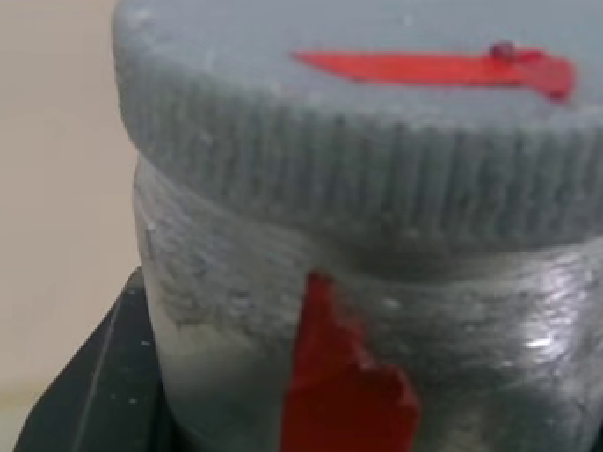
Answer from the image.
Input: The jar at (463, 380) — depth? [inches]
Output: 2.1
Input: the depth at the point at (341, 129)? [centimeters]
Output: 5.1
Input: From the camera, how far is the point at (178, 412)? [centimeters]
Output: 6.3
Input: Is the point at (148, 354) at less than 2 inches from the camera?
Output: No
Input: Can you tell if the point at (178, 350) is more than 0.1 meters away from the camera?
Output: No
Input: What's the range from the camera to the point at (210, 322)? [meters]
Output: 0.057
